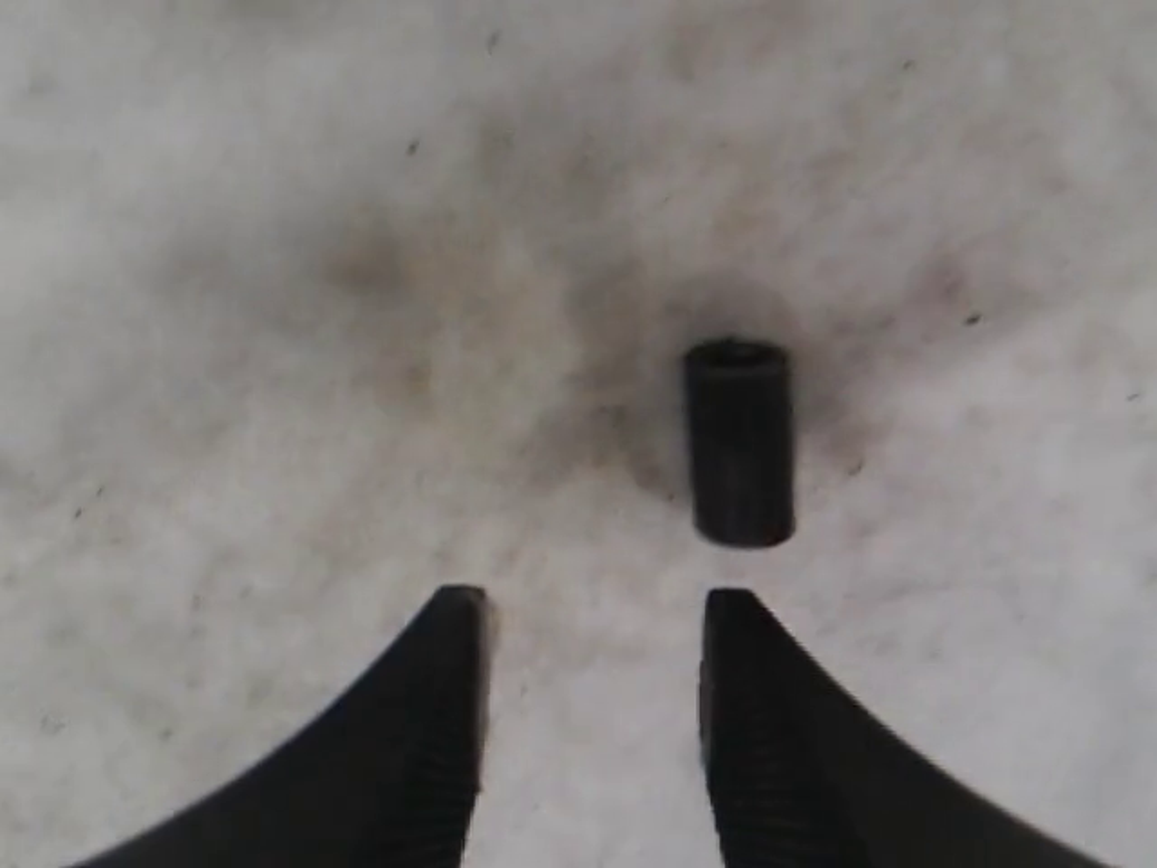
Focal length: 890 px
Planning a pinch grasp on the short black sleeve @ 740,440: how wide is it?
0.02 m
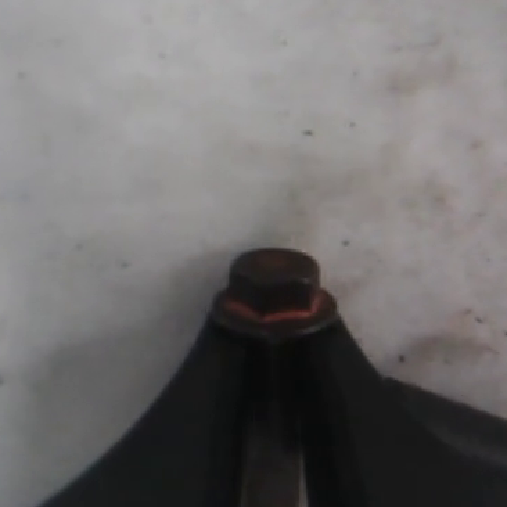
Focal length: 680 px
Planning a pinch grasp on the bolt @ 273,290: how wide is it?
0.02 m
